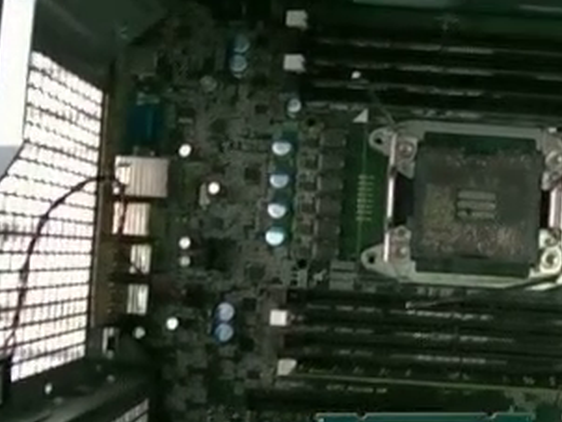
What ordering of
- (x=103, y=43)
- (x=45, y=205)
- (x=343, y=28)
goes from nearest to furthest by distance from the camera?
(x=45, y=205)
(x=103, y=43)
(x=343, y=28)

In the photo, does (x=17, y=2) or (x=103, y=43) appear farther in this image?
(x=103, y=43)

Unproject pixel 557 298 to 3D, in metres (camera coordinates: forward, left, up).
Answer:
(0.330, -0.128, -0.041)

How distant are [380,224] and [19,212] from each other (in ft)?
0.517

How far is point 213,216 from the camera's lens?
35.2 centimetres

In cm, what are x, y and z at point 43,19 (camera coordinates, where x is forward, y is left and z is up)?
(25.3, 7.6, 6.2)

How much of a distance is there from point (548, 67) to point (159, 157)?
0.182 m

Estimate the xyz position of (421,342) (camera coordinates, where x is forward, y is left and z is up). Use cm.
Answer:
(33.5, -6.5, -6.1)

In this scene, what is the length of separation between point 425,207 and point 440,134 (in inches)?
1.36

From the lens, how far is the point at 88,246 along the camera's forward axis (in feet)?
1.042

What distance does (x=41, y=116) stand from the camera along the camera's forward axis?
26.8cm

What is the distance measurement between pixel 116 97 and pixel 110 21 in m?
0.054

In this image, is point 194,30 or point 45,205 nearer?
point 45,205

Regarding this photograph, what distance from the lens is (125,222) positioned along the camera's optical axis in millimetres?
329

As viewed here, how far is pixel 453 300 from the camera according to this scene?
33.5 centimetres

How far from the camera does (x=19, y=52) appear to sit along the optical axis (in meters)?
0.225

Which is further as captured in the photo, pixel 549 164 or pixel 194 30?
pixel 194 30

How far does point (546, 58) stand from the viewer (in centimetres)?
33.5

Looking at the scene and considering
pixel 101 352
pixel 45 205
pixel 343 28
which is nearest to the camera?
pixel 45 205

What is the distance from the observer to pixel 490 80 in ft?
1.111

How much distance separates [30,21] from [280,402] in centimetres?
19.8

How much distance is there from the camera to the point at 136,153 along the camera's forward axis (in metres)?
0.345

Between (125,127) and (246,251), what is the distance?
0.254ft
